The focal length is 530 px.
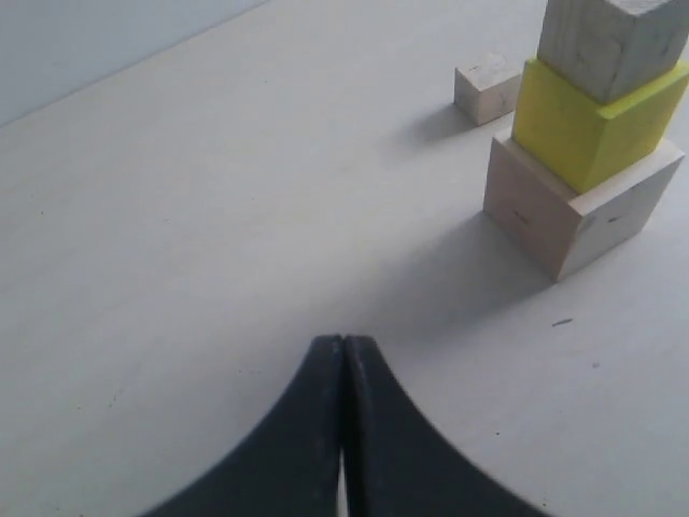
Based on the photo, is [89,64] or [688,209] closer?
[688,209]

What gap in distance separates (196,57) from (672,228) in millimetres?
474

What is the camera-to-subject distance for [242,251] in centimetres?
42.2

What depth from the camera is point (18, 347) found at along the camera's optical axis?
401 millimetres

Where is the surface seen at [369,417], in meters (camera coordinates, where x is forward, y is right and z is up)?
(0.083, 0.004, -0.029)

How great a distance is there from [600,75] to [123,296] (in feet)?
1.166

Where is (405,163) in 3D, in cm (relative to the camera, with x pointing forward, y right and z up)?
(45.0, 5.3, 6.1)

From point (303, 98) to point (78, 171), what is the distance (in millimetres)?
221

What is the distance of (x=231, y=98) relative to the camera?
20.77 inches

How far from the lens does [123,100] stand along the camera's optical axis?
0.548 m

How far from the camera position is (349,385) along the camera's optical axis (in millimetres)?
96

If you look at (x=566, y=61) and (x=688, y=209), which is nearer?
(x=566, y=61)

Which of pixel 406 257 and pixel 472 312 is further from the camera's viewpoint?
pixel 406 257

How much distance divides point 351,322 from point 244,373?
8.1cm

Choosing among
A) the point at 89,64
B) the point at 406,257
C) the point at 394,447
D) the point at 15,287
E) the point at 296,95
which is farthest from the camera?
the point at 89,64

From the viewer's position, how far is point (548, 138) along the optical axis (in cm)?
31.0

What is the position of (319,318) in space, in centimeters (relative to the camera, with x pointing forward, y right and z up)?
(38.0, -1.7, -6.0)

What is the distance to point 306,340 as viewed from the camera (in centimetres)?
37.2

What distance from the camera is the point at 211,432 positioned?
1.132 ft

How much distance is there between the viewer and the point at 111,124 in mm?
530

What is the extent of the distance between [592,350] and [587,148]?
0.135m

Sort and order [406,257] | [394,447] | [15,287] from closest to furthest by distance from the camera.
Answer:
[394,447] → [406,257] → [15,287]

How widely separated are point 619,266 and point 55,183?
479 millimetres
